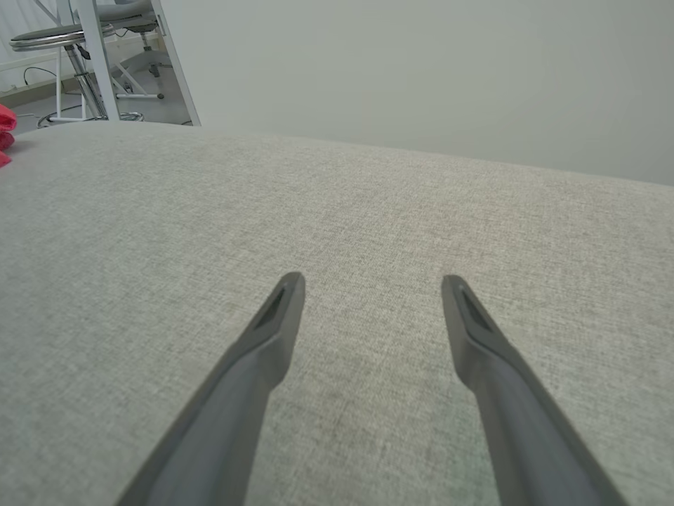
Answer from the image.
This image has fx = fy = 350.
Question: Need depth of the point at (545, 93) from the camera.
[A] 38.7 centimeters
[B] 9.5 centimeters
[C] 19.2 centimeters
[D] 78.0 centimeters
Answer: A

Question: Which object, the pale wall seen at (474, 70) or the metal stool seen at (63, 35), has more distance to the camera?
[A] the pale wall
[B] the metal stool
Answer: B

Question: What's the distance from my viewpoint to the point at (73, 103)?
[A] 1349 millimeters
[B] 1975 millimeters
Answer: B

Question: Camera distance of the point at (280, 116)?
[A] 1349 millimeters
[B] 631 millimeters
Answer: B

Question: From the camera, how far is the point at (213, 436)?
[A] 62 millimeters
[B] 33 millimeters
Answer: A

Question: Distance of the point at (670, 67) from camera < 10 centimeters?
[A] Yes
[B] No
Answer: B

